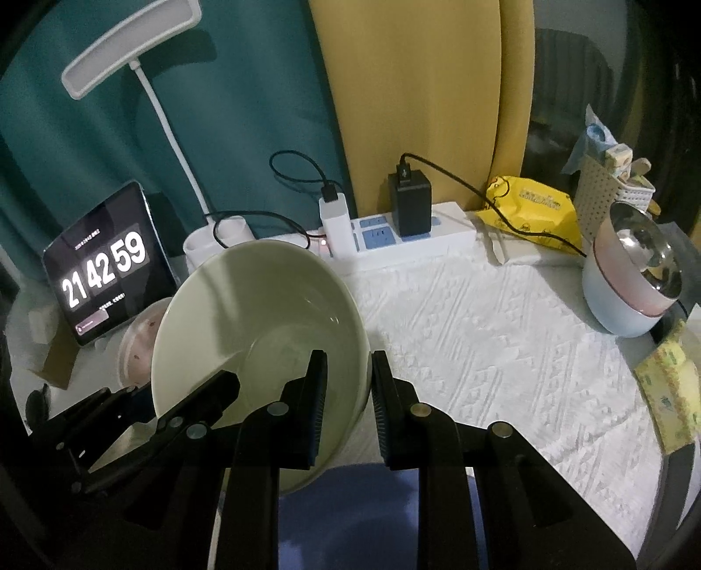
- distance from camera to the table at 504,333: 8.8 inches
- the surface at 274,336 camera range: 6.6 inches
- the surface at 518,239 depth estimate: 10.6 inches
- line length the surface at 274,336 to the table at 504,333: 8.1 inches
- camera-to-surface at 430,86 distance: 8.0 inches
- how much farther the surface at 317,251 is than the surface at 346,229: 2.8 inches
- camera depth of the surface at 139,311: 11.9 inches
